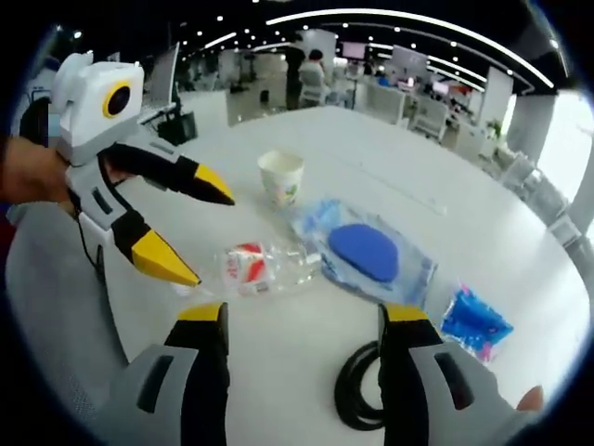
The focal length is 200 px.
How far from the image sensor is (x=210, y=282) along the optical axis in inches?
8.93

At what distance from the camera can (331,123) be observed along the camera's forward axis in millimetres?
730

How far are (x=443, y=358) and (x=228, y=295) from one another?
228 mm

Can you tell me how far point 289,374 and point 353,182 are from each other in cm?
36.9

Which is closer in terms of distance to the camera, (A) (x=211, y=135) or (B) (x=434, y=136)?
(A) (x=211, y=135)

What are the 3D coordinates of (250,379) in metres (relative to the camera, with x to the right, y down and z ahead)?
(-0.052, 0.164, 0.147)

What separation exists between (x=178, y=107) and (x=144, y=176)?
80.3 centimetres

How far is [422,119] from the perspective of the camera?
2192 millimetres

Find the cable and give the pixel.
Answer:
(357,390)

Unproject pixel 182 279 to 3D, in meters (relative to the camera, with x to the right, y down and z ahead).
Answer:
(-0.074, 0.038, 0.103)

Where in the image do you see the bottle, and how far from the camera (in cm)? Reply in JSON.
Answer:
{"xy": [264, 265], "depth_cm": 19.5}

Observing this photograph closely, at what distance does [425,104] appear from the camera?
204.8cm

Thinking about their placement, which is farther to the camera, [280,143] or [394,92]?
[394,92]

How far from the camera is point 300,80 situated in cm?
247.8

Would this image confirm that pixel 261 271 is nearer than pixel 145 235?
No

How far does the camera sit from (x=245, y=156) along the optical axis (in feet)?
1.566

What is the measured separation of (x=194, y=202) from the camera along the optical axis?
34.0 cm

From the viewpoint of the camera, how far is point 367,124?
2.517 ft

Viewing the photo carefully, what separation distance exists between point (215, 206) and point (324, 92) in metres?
2.815
